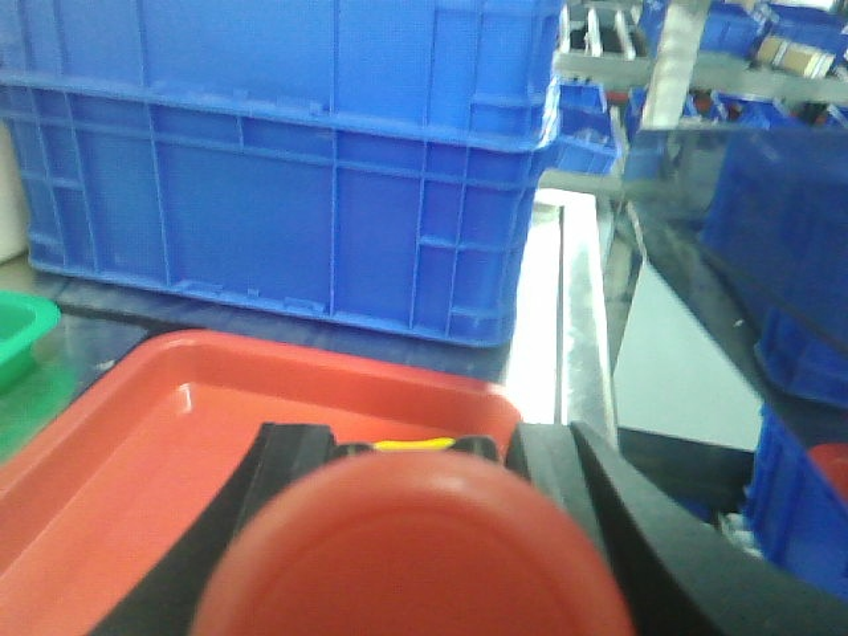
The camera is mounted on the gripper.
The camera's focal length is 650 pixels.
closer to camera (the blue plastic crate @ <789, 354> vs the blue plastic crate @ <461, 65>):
the blue plastic crate @ <461, 65>
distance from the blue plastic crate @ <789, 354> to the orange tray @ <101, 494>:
20 inches
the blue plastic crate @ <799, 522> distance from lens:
28 inches
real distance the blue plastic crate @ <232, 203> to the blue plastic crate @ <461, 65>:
8 inches
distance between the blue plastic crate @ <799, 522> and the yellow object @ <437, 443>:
20 inches
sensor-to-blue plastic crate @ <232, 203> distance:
20 inches
